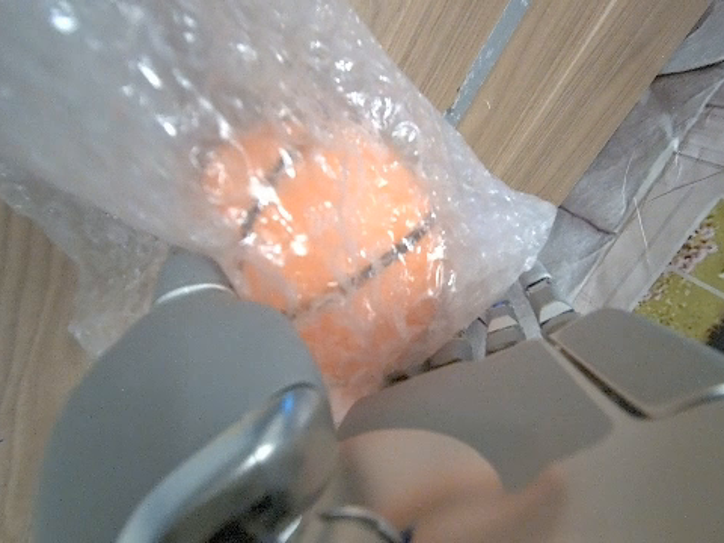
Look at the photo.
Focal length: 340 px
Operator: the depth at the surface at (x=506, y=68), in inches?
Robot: 9.5 in
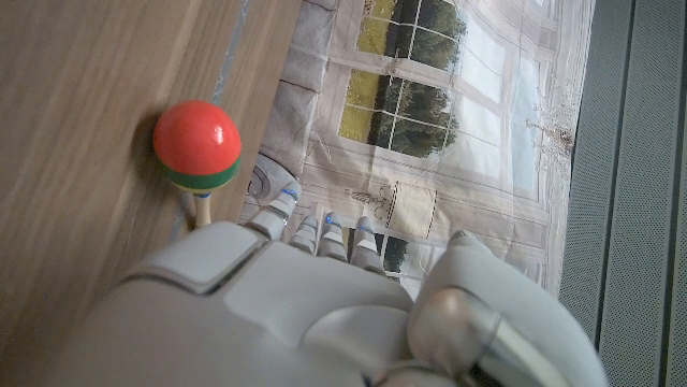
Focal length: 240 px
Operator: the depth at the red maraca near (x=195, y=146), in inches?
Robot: 6.1 in
